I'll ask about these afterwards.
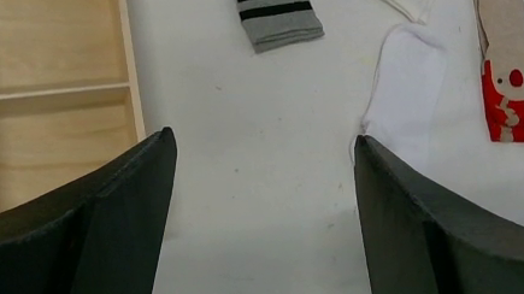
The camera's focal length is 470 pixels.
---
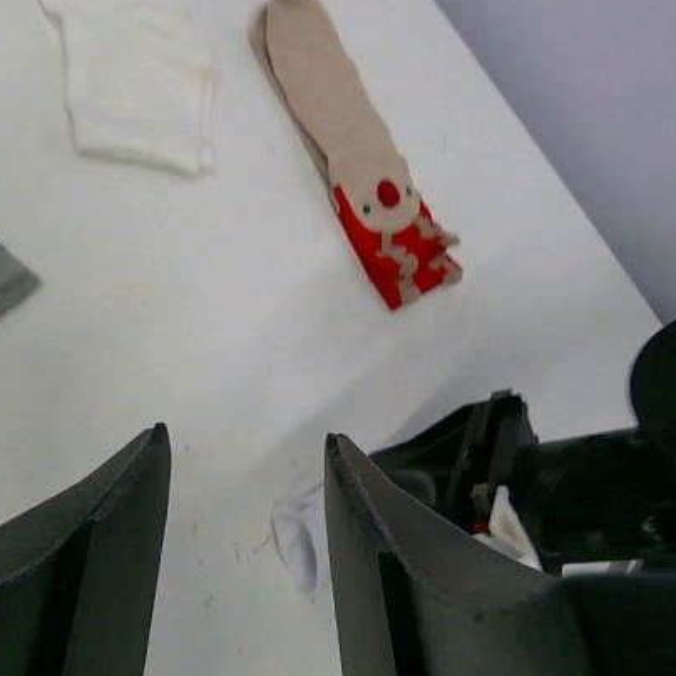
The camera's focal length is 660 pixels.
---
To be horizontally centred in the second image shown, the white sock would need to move right.
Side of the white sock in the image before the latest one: right.
